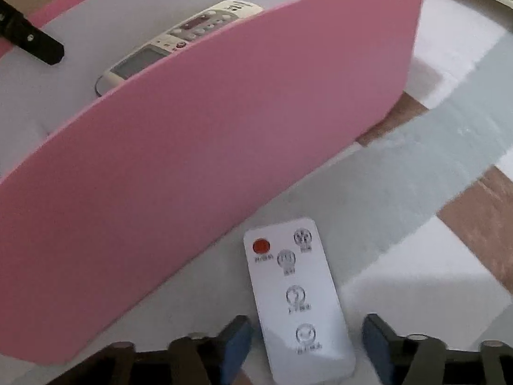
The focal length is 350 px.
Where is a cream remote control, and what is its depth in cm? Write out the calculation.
Location: (305, 334)
Endpoints: (258, 312), (336, 295)
Size in the image = √((336 - 258)² + (312 - 295)²) = 80 px
True size ≈ 4.0 cm
Distance from the camera = focal length · true size / size in the image = 350 · 4.0 / 80 = 17.5 cm
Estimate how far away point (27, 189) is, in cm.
8.2
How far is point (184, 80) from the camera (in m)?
0.102
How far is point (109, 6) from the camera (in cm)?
19.6
